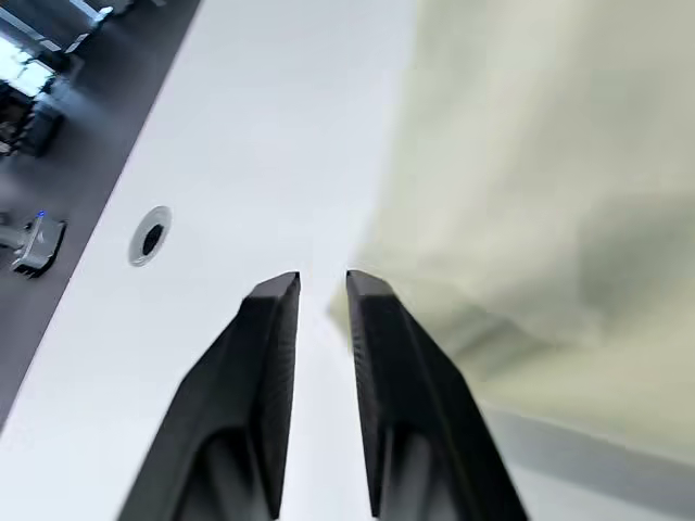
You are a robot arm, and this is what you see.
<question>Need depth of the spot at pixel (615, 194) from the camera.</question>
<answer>It's roughly 10.7 centimeters from the lens.</answer>
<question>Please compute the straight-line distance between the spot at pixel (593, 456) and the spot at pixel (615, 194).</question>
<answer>About 8.1 centimeters, straight-line.</answer>
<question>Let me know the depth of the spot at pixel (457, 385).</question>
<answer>The spot at pixel (457, 385) sits about 6.2 centimeters away.</answer>
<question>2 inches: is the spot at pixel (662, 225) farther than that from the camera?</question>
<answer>Yes</answer>
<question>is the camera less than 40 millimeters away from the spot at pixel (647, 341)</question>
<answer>No</answer>
